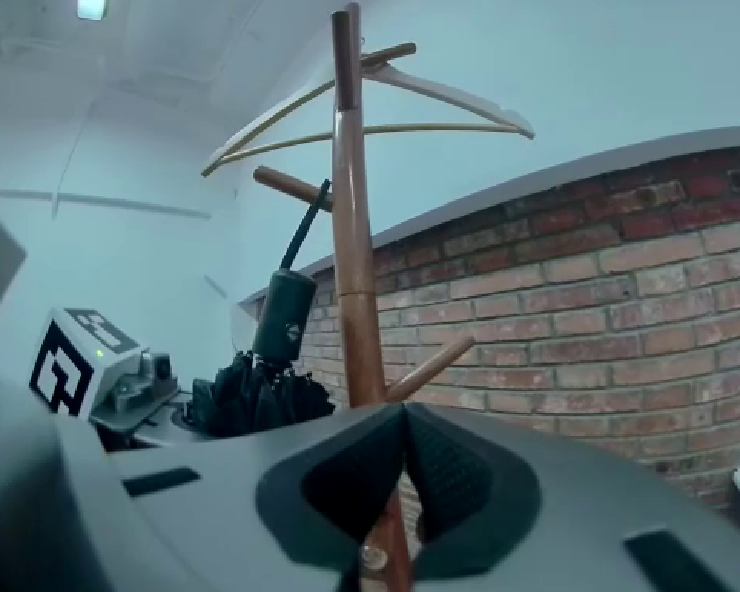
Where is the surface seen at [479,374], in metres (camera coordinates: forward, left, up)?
(0.519, -0.268, -0.199)

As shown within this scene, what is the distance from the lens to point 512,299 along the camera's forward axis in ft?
1.522

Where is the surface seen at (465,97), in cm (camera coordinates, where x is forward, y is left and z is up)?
(21.0, -10.9, 24.1)

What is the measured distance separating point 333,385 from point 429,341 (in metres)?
0.535

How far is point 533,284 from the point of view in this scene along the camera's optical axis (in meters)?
0.429

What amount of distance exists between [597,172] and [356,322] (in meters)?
0.518

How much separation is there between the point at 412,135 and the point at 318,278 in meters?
0.708

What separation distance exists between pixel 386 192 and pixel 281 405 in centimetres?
56.3

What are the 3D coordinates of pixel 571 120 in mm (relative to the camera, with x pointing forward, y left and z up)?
(254, -346, 314)

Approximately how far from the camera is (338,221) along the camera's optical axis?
0.189 meters

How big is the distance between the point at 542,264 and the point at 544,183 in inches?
6.76

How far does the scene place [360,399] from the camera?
6.80 inches

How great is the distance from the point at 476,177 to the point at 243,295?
1.553 metres

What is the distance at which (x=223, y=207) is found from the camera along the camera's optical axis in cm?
172.5

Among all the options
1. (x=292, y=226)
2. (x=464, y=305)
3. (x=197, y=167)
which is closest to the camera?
(x=464, y=305)

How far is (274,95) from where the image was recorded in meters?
1.436

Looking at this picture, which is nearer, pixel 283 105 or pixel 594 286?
pixel 283 105

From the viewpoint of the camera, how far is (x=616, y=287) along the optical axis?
0.995 feet

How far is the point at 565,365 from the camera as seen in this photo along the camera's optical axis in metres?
0.374

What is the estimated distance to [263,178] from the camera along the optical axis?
196 millimetres

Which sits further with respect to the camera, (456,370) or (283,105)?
(456,370)

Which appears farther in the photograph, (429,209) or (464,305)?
(464,305)

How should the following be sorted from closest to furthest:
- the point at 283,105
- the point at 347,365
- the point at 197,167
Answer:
the point at 347,365 → the point at 283,105 → the point at 197,167
